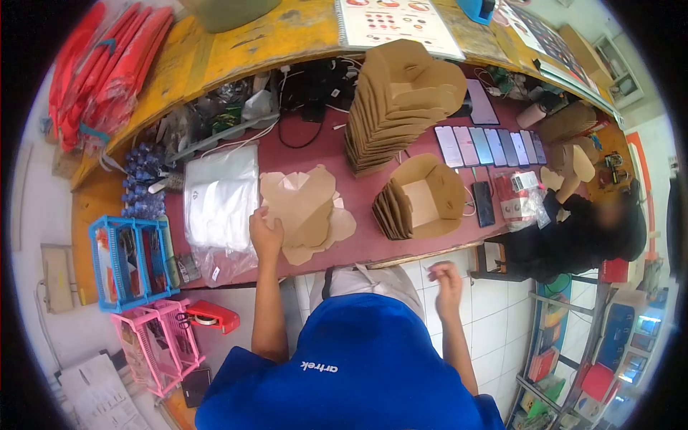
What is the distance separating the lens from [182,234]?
663mm

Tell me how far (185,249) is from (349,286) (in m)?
0.645

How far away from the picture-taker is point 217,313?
2.168 feet

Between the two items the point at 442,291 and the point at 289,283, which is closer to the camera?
the point at 442,291

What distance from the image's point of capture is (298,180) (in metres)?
0.665

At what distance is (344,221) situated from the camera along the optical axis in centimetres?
66.8

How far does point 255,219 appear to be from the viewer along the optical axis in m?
0.508

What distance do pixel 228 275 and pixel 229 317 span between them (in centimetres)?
15.6

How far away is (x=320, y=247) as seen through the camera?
0.673m

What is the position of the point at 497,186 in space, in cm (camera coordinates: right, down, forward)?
(54.7, -14.6, 66.5)

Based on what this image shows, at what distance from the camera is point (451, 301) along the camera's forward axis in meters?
0.384

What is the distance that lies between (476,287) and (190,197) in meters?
1.835

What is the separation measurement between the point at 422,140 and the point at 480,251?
0.929m

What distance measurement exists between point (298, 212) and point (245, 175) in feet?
0.738

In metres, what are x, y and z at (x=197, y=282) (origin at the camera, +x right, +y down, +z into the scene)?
(-0.555, 0.205, 0.651)

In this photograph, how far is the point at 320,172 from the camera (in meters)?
0.666

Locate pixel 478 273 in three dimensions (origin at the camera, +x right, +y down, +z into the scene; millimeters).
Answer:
(897, 324, 1299)

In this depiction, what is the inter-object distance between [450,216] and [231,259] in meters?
0.664

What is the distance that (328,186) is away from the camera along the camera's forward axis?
26.23 inches
